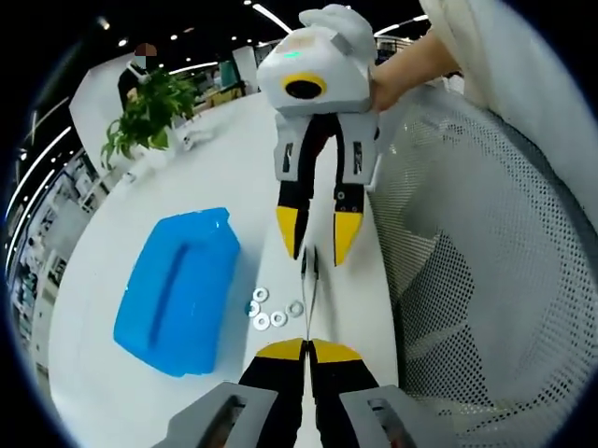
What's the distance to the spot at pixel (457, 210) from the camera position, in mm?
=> The camera is 154 millimetres from the spot at pixel (457, 210).
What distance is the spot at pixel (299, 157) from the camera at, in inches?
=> Approximately 6.0 inches.
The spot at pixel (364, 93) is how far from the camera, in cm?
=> 10.1 centimetres.
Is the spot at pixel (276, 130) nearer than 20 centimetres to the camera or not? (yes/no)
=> no
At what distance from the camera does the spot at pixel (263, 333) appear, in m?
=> Approximately 0.163 metres.
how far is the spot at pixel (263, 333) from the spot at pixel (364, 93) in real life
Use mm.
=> ~208 millimetres
